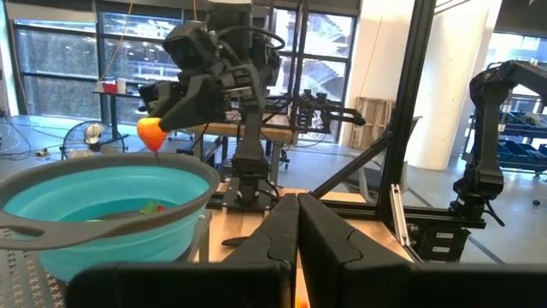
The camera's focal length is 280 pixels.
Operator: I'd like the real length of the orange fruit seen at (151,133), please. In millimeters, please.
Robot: 36 millimeters.
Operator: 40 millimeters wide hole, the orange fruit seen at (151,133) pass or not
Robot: Yes.
